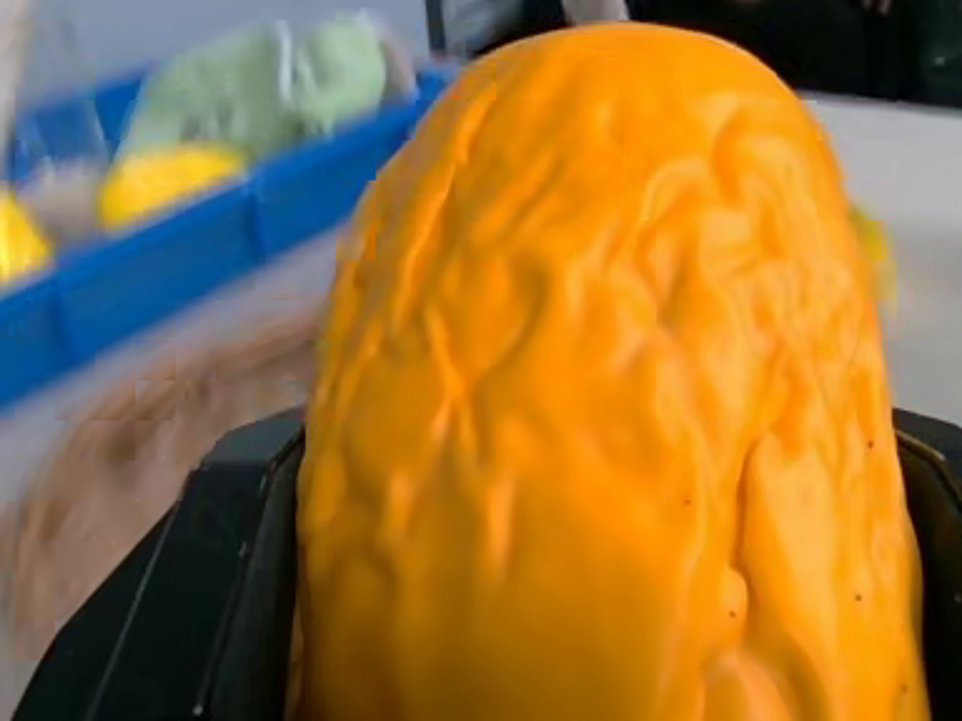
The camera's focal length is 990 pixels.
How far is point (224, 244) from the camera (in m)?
0.516
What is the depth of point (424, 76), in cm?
65.2
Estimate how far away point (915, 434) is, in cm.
7.7
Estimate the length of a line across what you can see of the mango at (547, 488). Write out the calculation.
Actual size ~ 4.3 cm
Opposite edges: (299, 487), (902, 491)
Apparent size = sqrt((902 - 299)**2 + (491 - 487)**2) = 603 px
